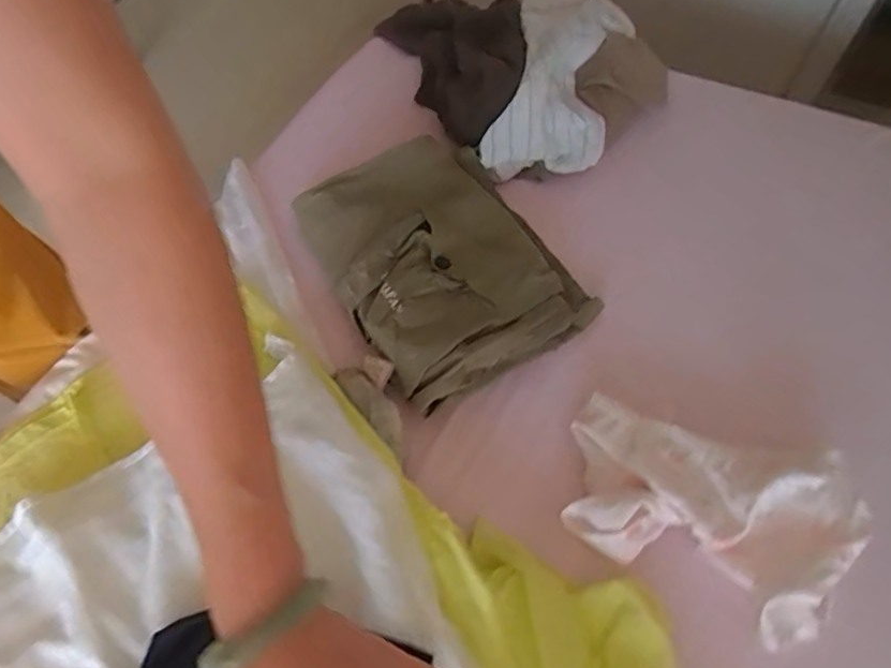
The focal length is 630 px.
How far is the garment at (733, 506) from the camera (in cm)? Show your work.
Endpoints: (570, 425), (845, 574)
Real size ~ 23.7 cm
Size in pixels = sqrt((845 - 570)**2 + (574 - 425)**2) = 313 px
Depth = focal length * real size / size in pixels = 630 * 23.7 / 313 = 47.7 cm
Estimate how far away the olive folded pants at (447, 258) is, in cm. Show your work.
Endpoints: (381, 153), (514, 367)
Real size ~ 25.0 cm
Size in pixels = sqrt((514 - 381)**2 + (367 - 153)**2) = 252 px
Depth = focal length * real size / size in pixels = 630 * 25.0 / 252 = 62.5 cm
